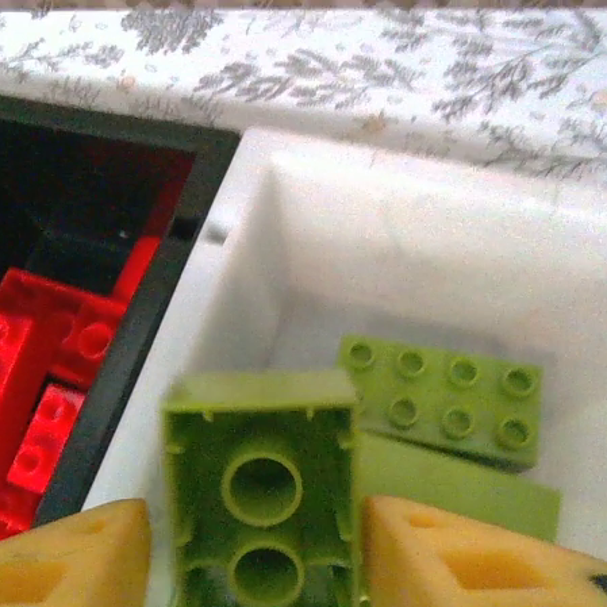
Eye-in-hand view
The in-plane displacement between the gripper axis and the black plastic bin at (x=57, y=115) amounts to 6 centimetres left and 6 centimetres up.
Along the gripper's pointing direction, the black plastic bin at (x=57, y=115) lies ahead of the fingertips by 11 centimetres.
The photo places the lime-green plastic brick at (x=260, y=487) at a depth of 9 centimetres.
